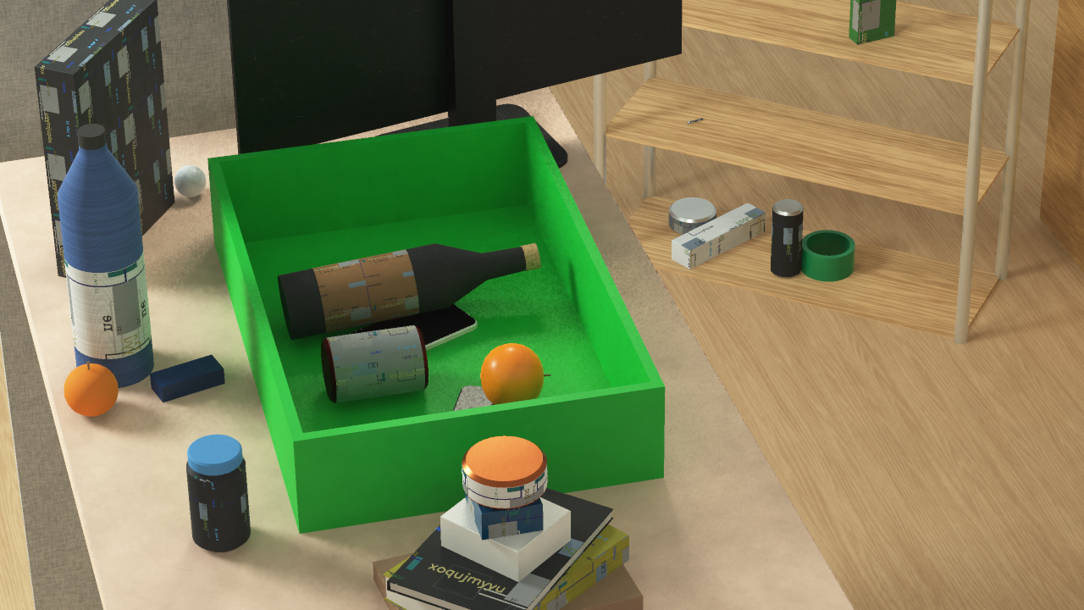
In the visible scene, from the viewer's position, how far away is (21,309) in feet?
13.614

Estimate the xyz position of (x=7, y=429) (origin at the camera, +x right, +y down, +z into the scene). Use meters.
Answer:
(-0.870, 0.202, 5.078)

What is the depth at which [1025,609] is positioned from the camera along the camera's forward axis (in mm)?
4657

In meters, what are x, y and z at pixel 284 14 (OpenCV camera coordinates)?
(-0.308, -0.347, 3.735)

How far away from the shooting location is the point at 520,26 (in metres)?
3.898

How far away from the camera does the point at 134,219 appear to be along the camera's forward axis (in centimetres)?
344.4

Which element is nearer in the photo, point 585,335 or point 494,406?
point 494,406

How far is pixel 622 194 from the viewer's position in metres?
5.676

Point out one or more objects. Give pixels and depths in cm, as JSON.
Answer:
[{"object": "bottle", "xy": [105, 262], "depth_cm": 344.4}, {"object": "ball", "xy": [190, 180], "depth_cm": 385.9}]

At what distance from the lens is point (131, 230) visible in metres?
3.445

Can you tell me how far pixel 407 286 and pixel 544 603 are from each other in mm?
577

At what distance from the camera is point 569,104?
595.7cm

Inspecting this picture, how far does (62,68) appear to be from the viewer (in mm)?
3574

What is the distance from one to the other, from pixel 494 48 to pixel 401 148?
21.3cm

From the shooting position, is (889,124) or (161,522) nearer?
(161,522)

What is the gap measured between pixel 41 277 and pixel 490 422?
2.368ft

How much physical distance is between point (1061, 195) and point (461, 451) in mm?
2417

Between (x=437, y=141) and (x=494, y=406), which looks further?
(x=437, y=141)
